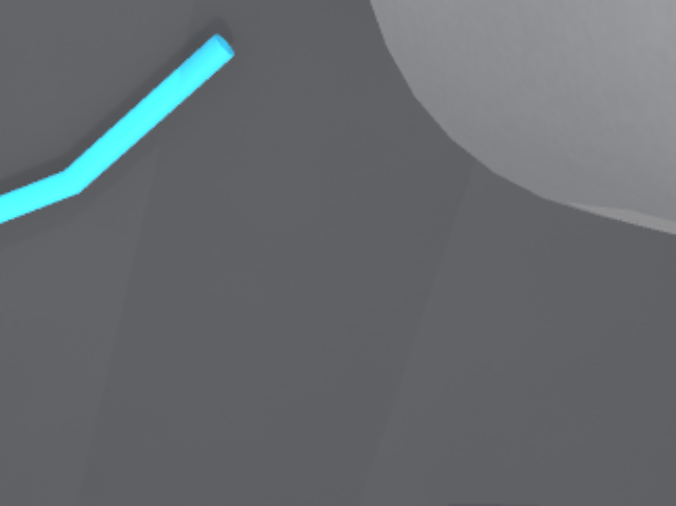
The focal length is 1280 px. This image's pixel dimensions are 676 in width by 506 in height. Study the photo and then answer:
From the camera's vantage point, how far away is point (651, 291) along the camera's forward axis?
0.26 meters

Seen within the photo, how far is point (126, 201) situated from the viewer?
24.1cm

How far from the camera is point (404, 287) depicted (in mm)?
257

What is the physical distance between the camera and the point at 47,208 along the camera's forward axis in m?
0.24

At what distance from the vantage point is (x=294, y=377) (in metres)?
0.27

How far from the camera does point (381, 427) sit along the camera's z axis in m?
0.27

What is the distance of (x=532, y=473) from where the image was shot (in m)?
0.28

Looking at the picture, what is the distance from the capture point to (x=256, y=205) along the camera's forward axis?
0.802ft

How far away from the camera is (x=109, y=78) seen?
0.23 m
